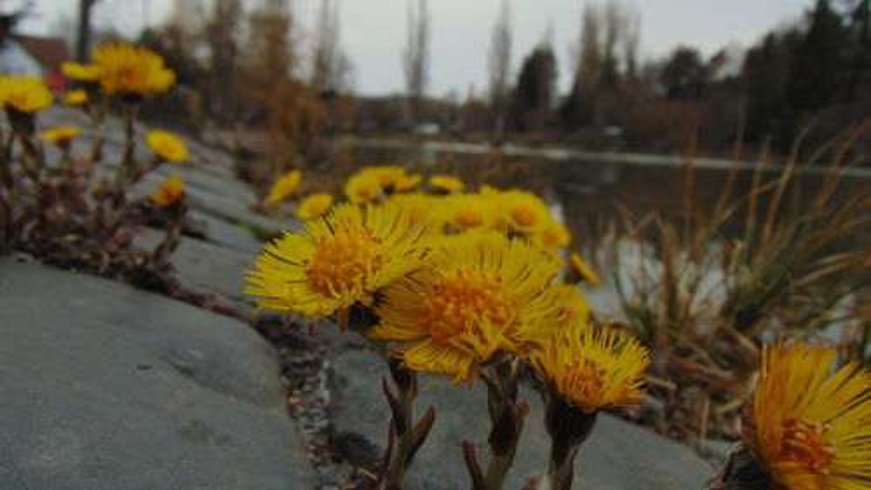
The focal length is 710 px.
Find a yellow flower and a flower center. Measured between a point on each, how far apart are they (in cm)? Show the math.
Yellow flower: pixel (467, 304), depth ≈ 10.3 cm
Flower center: pixel (467, 307), depth ≈ 10.2 cm
Offset in the image plane ≈ 0.0 cm
Depth offset = 10.3 - 10.2 = 0.1 cm
Total distance = sqrt(offset in the image plane^2 + depth offset^2) = sqrt(0.0^2 + 0.1^2) = 0.1 cm
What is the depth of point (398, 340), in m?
0.11
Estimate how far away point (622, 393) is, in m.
0.10
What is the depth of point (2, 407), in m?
0.14
